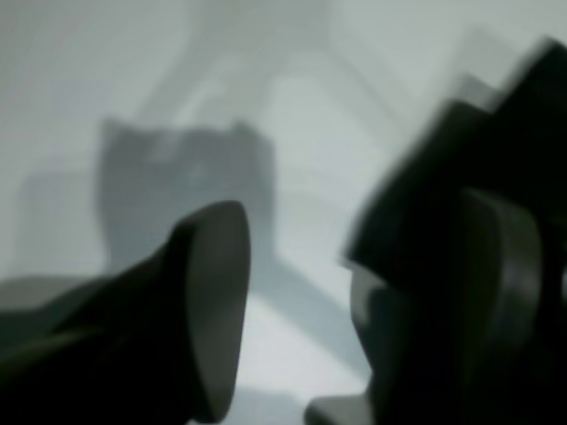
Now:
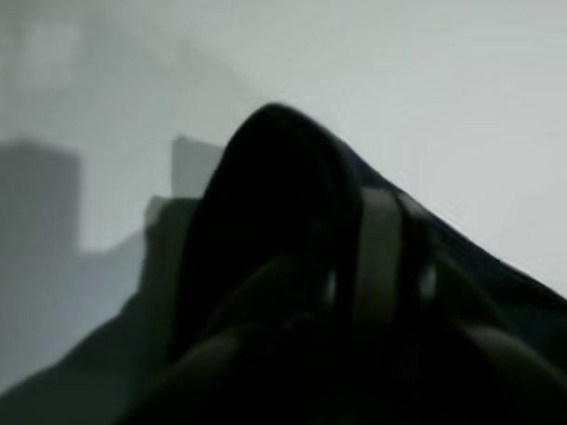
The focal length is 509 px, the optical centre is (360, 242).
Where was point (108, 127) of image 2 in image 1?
out of view
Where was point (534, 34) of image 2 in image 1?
out of view
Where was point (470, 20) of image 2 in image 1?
out of view
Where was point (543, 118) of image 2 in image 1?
out of view
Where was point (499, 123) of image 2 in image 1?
out of view
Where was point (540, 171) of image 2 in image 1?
out of view
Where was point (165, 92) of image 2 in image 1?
out of view
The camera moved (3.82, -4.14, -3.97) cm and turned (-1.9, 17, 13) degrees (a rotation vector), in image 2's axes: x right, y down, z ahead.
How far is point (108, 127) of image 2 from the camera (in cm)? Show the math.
In image 1: out of view, so can't triangulate
Depth ≈ 19.1 cm
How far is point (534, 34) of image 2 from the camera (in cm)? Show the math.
In image 1: out of view, so can't triangulate
Depth ≈ 31.0 cm
